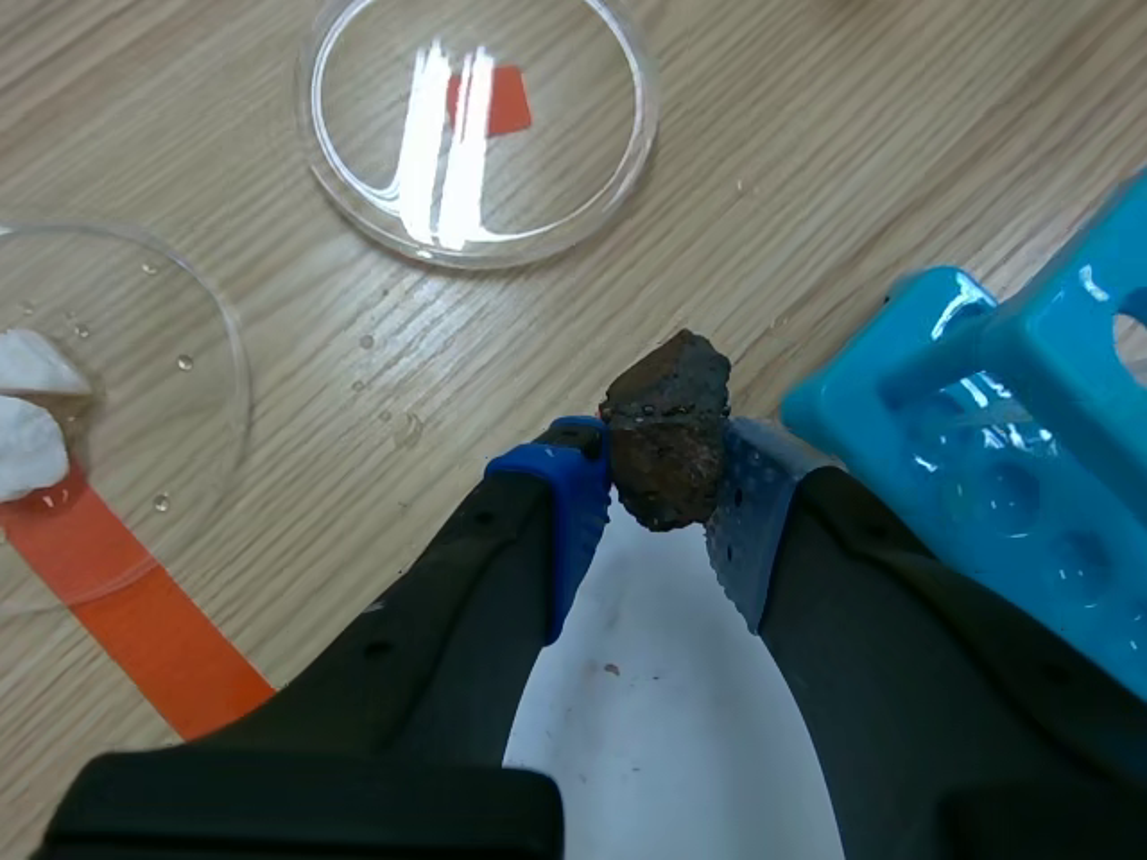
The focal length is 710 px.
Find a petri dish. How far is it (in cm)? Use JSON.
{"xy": [479, 133], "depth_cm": 18.1}
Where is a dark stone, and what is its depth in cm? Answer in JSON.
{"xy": [667, 407], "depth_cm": 11.4}
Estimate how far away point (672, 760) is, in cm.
15.7
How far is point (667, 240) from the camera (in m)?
0.181
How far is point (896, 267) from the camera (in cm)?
18.5
